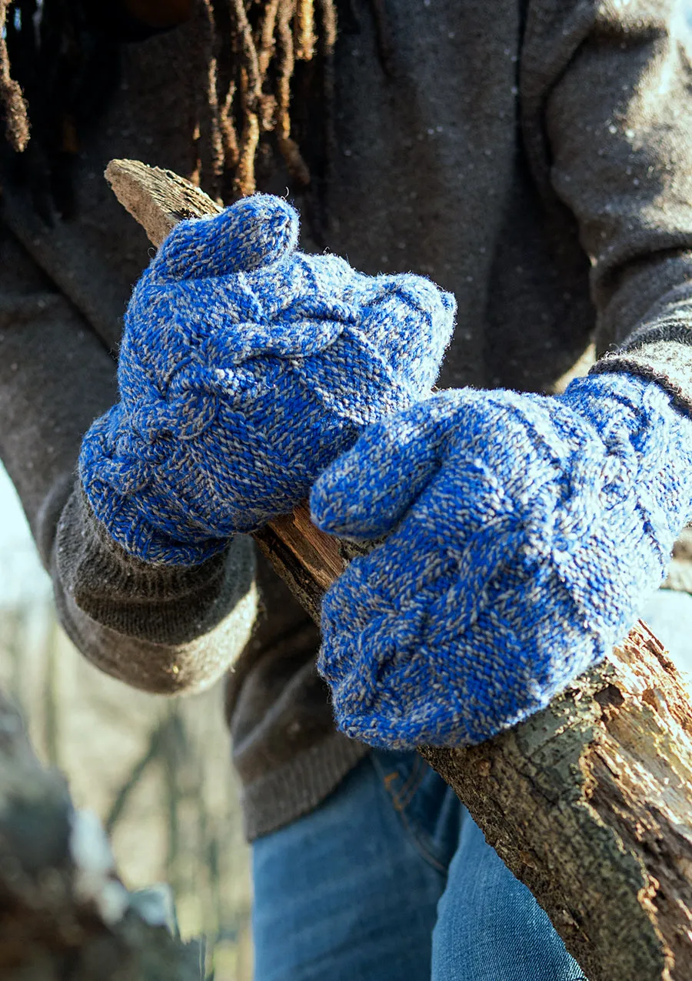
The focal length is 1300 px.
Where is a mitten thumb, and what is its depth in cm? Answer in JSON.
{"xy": [381, 473], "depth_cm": 44.3}
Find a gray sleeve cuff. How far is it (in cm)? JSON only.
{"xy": [150, 605], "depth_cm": 61.2}
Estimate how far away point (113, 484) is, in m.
0.50
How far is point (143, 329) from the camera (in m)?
0.49
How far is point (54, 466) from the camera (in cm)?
67.2
